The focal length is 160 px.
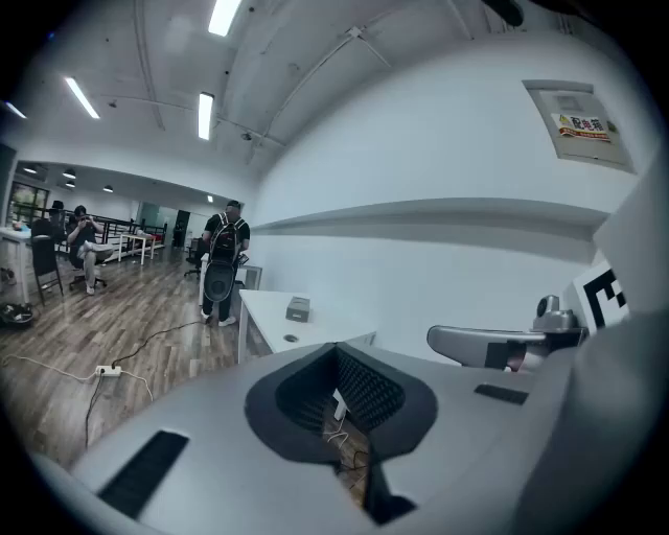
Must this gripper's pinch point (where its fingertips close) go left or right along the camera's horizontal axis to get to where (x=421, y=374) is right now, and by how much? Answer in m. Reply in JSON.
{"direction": "right", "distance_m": 0.030}

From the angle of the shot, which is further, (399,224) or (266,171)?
(266,171)

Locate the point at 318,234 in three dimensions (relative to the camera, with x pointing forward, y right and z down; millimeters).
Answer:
(1597, -158, -343)

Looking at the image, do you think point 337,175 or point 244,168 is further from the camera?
point 244,168

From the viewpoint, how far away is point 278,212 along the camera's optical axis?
2110mm

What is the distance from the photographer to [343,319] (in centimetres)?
103.5

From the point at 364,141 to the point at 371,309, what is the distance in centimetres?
129.1

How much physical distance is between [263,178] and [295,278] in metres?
3.083

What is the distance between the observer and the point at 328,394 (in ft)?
0.286

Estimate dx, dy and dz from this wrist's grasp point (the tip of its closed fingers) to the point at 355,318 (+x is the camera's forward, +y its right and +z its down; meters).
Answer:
(0.947, 0.146, 0.296)

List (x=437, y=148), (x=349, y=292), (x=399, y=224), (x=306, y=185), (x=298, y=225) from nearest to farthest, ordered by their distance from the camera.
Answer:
1. (x=437, y=148)
2. (x=399, y=224)
3. (x=349, y=292)
4. (x=306, y=185)
5. (x=298, y=225)

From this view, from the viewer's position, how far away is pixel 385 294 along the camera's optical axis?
0.933 m

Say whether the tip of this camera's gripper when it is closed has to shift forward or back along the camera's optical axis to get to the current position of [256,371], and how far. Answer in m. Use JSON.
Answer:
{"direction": "back", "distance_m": 0.050}

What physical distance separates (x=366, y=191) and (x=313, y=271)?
2.909 ft

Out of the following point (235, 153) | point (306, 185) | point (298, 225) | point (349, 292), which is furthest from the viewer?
point (235, 153)

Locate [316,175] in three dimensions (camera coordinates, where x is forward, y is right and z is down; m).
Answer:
(1.512, -0.183, -0.978)

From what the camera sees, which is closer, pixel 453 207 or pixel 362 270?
pixel 453 207

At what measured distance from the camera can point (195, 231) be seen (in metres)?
3.923

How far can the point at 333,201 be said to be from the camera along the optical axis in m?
1.211

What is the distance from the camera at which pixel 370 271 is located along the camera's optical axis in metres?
1.047

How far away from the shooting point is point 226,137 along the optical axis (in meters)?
2.420

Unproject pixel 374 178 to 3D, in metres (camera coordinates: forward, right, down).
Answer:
(0.933, 0.268, -0.588)

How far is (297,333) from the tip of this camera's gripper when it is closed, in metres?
0.664

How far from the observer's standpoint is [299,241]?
6.105ft

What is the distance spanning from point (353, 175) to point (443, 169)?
65.6 centimetres

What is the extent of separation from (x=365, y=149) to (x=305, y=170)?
3.097 feet

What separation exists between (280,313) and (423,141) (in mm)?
1313
